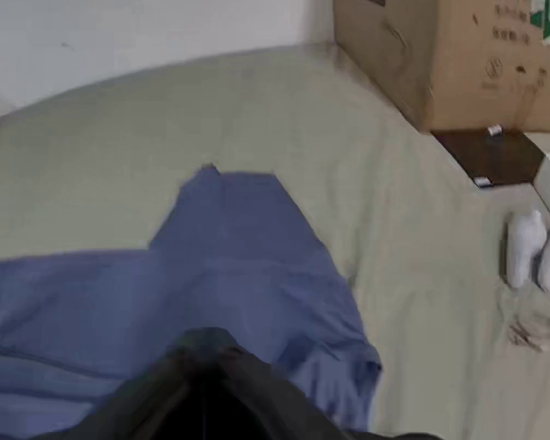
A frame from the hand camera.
From the viewpoint of this photo, point x=363, y=281 is 35 centimeters away.
From the viewpoint of this photo, point x=287, y=369 is 28 centimeters away.
From the viewpoint of this photo, point x=32, y=431 is 20 centimeters away.
From the viewpoint of this photo, point x=76, y=152 is 59 centimeters away.
From the viewpoint of this photo, point x=227, y=85 is 74 centimeters away.
From the viewpoint of this photo, point x=121, y=328 is 31 centimeters away.
